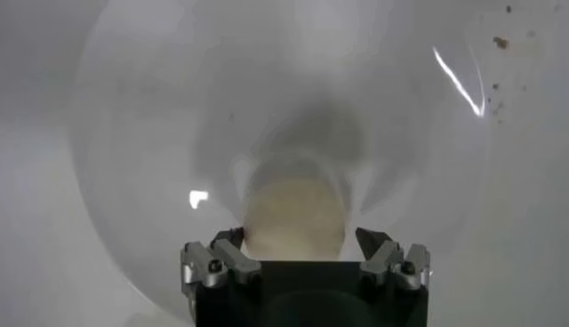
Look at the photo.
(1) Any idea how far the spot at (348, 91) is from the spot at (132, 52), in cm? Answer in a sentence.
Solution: The real-world distance between the spot at (348, 91) and the spot at (132, 52) is approximately 16.6 cm.
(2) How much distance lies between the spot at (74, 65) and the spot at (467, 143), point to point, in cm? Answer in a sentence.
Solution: The straight-line distance between the spot at (74, 65) and the spot at (467, 143) is 32.0 cm.
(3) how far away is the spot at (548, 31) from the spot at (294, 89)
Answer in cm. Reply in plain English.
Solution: Straight-line distance, the spot at (294, 89) to the spot at (548, 31): 24.1 cm.
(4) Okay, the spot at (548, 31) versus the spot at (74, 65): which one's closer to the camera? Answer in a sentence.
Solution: Comparing how far the spot at (548, 31) and the spot at (74, 65) are from the camera, the nearer is the spot at (74, 65).
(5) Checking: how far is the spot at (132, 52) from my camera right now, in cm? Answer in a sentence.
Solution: The camera depth at the spot at (132, 52) is 20.8 cm.
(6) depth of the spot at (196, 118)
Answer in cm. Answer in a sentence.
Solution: The spot at (196, 118) sits 23.1 cm from the camera.
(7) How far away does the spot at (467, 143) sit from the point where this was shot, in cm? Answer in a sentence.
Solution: The spot at (467, 143) sits 24.9 cm from the camera.
